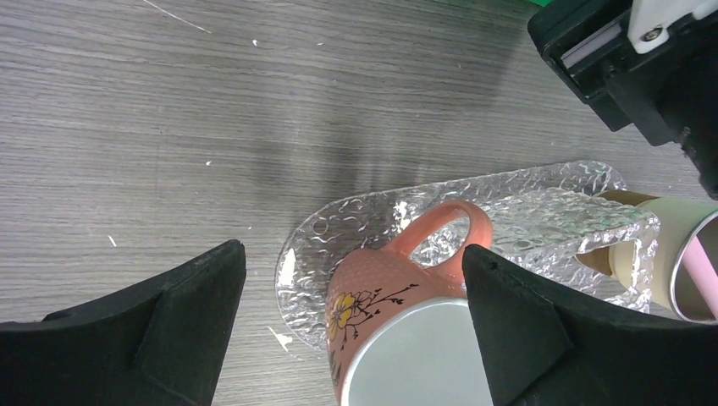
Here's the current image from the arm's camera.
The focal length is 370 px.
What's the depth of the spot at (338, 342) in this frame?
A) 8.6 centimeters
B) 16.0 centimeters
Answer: B
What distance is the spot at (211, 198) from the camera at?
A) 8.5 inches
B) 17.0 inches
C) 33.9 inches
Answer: A
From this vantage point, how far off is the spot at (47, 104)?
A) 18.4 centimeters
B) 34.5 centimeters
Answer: A
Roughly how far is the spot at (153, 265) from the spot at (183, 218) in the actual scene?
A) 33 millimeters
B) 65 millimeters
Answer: A
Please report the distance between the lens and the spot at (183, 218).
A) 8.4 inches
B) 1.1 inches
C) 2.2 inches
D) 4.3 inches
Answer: A
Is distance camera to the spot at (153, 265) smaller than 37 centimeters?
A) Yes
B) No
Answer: A
